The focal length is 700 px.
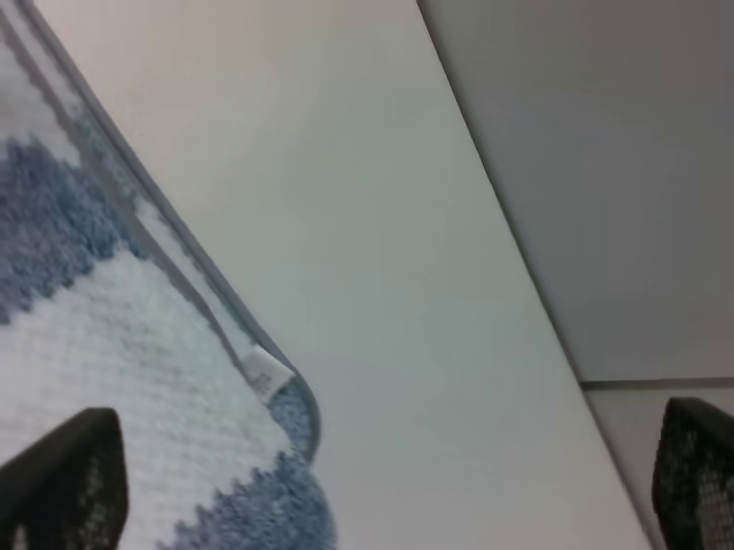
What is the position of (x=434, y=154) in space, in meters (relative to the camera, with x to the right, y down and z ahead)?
(0.035, -0.068, 0.388)

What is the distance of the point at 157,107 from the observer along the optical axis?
306 millimetres

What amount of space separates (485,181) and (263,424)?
205mm

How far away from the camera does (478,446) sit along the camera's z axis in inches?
14.66

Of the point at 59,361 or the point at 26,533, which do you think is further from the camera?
the point at 59,361

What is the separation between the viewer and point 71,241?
249 mm

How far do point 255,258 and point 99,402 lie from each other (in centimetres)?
9.8

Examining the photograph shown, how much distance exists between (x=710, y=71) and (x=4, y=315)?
287mm

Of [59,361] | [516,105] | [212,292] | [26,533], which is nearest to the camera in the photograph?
[26,533]

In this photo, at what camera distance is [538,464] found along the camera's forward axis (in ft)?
1.29

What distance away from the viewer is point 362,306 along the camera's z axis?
13.67 inches

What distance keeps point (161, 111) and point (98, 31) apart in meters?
0.04

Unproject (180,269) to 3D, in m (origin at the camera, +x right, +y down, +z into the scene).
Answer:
(-0.079, -0.002, 0.291)

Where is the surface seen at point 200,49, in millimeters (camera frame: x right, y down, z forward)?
(-78, -103, 321)

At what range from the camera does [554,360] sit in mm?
412

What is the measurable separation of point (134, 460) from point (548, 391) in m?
0.24

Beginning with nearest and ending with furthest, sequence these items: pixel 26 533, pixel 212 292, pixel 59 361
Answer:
pixel 26 533 < pixel 59 361 < pixel 212 292

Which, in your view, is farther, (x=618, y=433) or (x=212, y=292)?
(x=618, y=433)

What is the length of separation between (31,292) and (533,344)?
0.27m

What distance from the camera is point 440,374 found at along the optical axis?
1.203 ft

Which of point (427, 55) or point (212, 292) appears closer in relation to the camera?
point (212, 292)

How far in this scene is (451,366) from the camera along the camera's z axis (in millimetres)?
371

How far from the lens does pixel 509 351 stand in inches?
15.56
